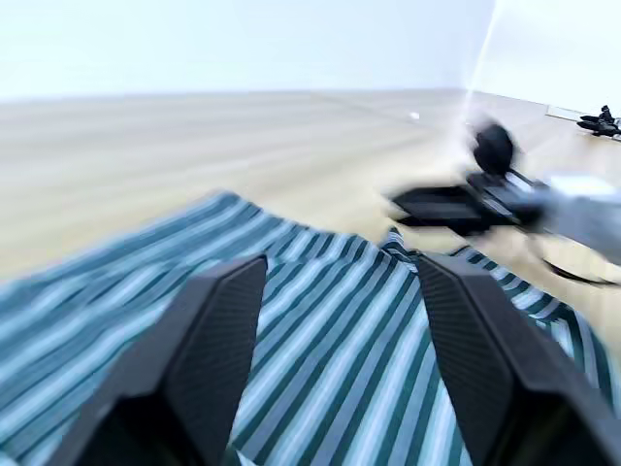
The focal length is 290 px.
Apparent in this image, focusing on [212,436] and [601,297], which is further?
[601,297]

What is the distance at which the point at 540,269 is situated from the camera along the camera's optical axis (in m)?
0.337

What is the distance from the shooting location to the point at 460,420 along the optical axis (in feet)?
0.239

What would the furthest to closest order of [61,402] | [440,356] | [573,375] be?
1. [61,402]
2. [440,356]
3. [573,375]

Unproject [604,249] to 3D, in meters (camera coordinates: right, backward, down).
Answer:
(0.263, -0.267, 0.000)

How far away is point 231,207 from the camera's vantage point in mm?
354

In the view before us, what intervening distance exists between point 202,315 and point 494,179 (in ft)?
1.029

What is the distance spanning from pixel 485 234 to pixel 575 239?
0.082 metres

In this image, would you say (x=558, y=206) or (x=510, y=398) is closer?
(x=510, y=398)

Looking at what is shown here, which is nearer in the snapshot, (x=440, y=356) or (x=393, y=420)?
(x=440, y=356)

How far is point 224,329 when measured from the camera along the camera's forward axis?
7.1 cm

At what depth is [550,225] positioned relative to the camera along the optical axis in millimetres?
284

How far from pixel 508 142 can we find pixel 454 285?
0.925ft

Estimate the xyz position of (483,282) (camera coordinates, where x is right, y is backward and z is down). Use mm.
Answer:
(40, -70, 8)

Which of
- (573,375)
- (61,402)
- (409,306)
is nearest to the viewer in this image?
(573,375)

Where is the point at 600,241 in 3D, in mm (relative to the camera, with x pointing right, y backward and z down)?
(258, -266, -7)

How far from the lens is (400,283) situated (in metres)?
0.285

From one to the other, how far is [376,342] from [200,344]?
189 mm

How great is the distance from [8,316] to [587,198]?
0.472 meters

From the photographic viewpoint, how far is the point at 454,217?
27.8 centimetres

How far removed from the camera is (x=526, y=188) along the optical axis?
286mm

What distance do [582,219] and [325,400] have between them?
28.2cm

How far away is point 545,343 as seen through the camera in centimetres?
5.7
